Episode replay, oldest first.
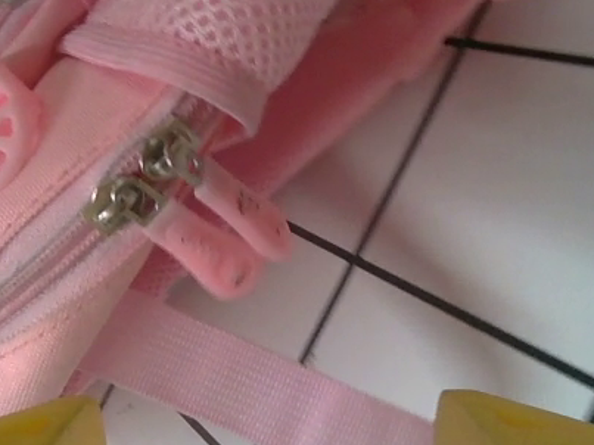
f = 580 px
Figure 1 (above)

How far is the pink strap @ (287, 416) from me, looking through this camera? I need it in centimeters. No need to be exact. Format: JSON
{"estimate_cm": 16}
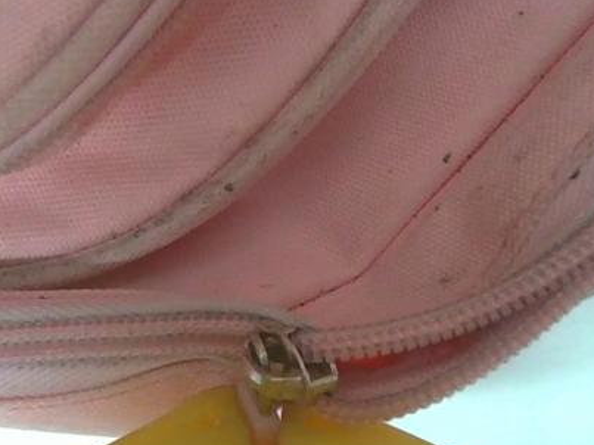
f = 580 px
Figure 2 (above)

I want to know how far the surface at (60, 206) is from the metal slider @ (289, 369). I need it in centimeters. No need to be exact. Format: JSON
{"estimate_cm": 4}
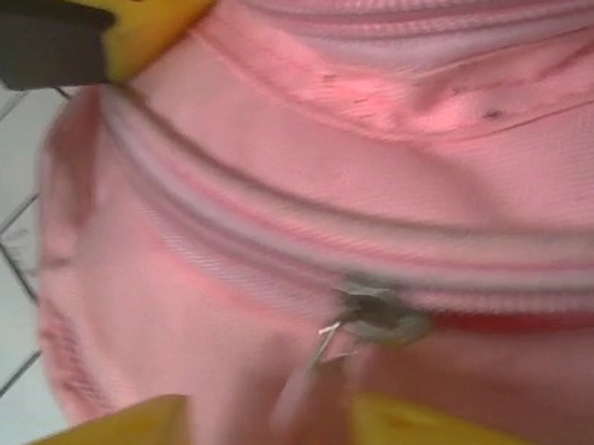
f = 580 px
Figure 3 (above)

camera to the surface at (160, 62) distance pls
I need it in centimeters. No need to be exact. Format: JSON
{"estimate_cm": 15}
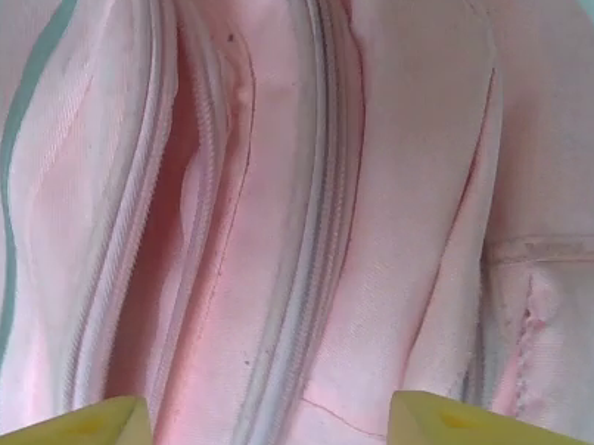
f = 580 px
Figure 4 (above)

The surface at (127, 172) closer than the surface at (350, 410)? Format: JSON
{"estimate": true}
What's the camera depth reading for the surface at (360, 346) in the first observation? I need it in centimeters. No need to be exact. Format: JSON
{"estimate_cm": 23}
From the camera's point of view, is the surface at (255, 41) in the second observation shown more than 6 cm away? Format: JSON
{"estimate": true}
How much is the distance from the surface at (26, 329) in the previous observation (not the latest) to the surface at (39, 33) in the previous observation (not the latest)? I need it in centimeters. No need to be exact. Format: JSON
{"estimate_cm": 24}
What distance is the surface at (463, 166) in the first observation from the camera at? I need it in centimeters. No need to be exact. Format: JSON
{"estimate_cm": 23}
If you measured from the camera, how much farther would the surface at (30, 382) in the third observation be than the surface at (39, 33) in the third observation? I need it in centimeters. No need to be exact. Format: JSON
{"estimate_cm": 18}
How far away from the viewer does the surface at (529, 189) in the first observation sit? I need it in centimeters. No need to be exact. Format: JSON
{"estimate_cm": 21}
